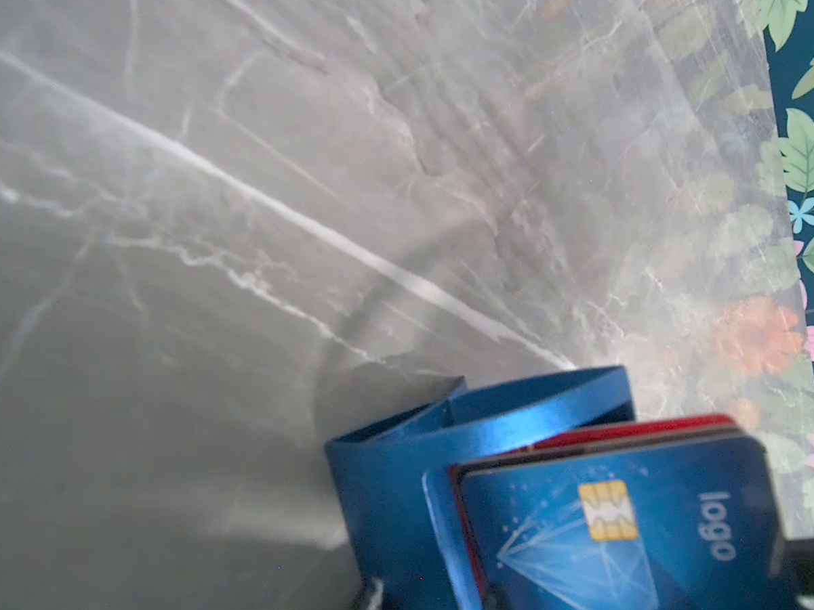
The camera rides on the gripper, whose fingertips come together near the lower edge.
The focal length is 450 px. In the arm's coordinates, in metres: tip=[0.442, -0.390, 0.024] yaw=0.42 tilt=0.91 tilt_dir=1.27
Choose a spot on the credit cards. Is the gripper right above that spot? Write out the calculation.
Credit cards: pixel (616, 539)
Spot straight below the gripper: (438, 605)
Gap right in the picture ≈ 0.007 m
Gap up in the picture ≈ 0.018 m
Picture right, in the arm's axes = (cos(yaw), sin(yaw)) = (cos(0.42), sin(0.42)) = (0.913, 0.408)
Picture up, in the arm's axes = (-sin(yaw), cos(yaw)) = (-0.408, 0.913)
Move = gap right * picture right + gap up * picture up = 0.007 * (0.913, 0.408) + 0.018 * (-0.408, 0.913) = (-0.001, 0.019) m
New position = tip + move = (0.442, -0.390) + (-0.001, 0.019) = (0.441, -0.371) m
Length of the move = sqrt((-0.001)^2 + 0.019^2) = 0.019 m
Lined up (within 0.02 m)? 0.019 < 0.02, so yes
